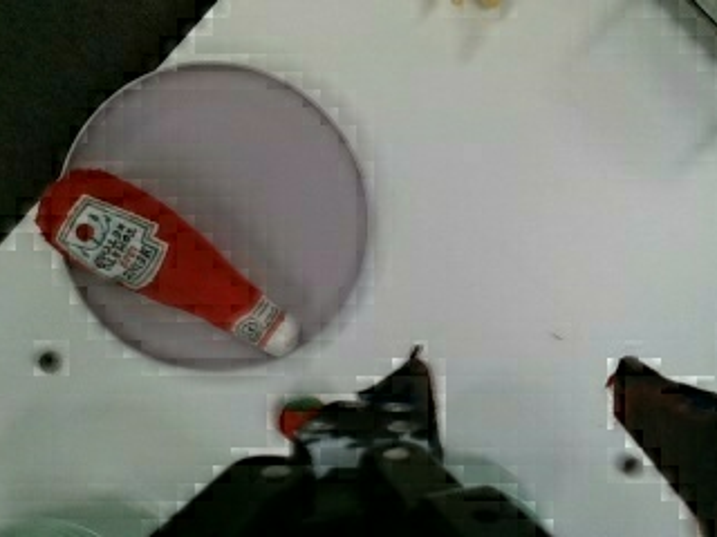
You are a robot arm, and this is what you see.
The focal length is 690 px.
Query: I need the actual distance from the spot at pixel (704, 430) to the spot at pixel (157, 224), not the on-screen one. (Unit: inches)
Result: 18.5 in.
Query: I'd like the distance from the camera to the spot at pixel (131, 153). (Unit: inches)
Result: 23.5 in.
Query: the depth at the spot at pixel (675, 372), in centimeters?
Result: 59.8 cm.
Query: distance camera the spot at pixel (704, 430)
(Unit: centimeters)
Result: 13.6 cm.
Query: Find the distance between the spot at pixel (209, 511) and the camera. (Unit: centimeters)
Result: 9.8 cm.
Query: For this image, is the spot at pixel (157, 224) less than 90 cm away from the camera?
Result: Yes.
